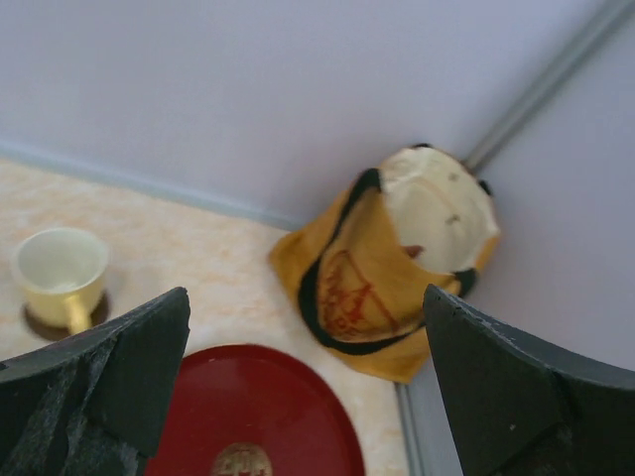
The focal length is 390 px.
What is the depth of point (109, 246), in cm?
54.5
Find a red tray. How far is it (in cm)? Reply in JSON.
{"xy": [252, 412], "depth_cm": 48.6}
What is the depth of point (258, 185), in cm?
67.0
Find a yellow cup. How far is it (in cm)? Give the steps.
Position in the image: (58, 265)
Endpoints: (41, 322), (74, 228)
Apparent size = √((74 − 41)² + (322 − 228)²) = 100 px
Real size ≈ 11.3 cm
Depth = focal length × real size ÷ apparent size = 390 × 11.3 ÷ 100 = 44.1 cm
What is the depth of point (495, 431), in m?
0.091
